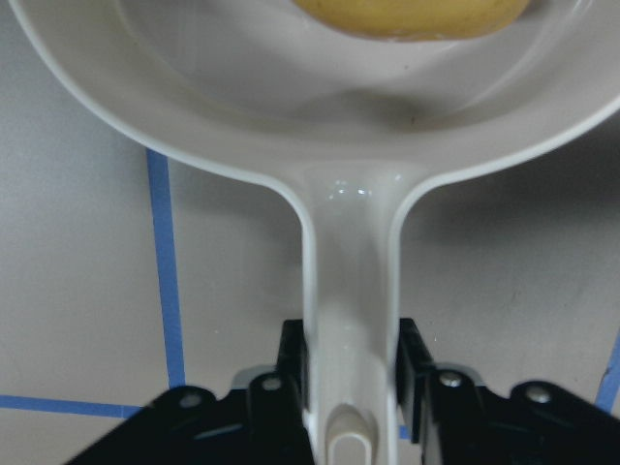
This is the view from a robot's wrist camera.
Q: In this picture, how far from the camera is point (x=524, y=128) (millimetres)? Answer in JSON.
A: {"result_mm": 155}
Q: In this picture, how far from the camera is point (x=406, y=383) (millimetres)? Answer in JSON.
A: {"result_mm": 134}
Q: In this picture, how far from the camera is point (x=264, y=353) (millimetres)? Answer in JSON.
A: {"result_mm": 245}
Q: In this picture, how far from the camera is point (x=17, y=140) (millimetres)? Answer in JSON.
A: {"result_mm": 210}
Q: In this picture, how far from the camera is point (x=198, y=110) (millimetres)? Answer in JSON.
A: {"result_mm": 183}
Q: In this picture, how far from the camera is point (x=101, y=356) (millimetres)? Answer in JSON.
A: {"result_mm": 252}
